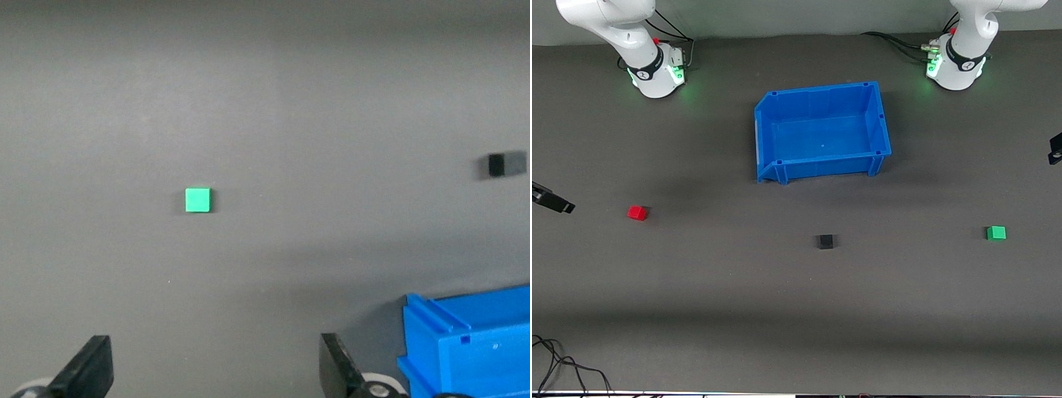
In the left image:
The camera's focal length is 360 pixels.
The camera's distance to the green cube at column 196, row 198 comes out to 555 millimeters.
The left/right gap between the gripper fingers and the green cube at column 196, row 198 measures 57 millimeters to the left.
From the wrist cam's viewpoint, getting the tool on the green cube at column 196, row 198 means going up.
